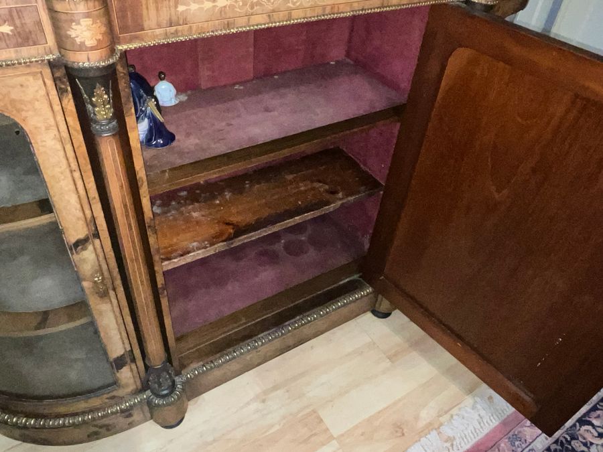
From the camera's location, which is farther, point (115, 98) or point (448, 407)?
point (448, 407)

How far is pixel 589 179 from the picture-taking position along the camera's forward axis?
0.80 meters

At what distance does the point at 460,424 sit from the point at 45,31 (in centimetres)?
130

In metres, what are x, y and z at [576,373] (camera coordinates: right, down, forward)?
(0.57, 0.30, 0.96)

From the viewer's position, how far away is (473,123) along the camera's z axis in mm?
939

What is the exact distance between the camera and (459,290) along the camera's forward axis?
1143 millimetres

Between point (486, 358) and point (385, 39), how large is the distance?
2.75 ft

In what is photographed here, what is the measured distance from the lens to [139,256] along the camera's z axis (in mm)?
843

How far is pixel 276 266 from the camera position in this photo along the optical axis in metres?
1.45

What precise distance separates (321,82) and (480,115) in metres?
0.43

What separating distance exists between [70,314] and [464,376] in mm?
1100

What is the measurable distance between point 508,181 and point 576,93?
0.21m

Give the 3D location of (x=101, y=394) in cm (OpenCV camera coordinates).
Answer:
(-45, 38, 106)

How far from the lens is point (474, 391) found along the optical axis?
1.37 metres

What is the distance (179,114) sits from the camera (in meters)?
1.01

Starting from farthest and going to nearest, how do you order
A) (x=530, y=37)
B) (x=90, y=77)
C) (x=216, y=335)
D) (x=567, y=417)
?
(x=216, y=335) → (x=567, y=417) → (x=530, y=37) → (x=90, y=77)

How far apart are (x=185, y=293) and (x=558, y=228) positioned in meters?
0.96

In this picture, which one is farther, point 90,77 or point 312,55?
point 312,55

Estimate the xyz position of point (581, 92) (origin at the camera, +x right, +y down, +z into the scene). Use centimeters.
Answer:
(45, -21, 75)

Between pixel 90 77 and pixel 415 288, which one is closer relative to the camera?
pixel 90 77

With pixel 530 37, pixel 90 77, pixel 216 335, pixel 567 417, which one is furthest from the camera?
pixel 216 335

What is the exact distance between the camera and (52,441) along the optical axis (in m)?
1.12

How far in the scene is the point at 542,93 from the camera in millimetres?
805
